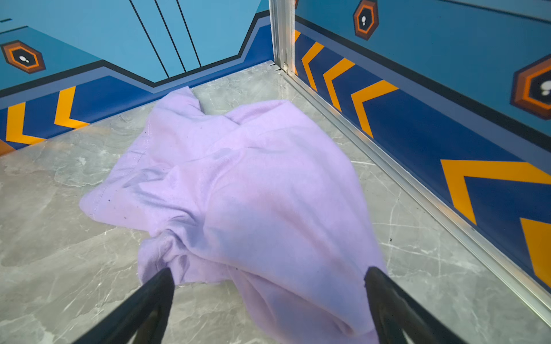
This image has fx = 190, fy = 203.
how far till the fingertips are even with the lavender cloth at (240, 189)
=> Roughly 90 millimeters ahead of the tips.
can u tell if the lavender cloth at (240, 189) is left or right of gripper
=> Left, as far as I can tell.
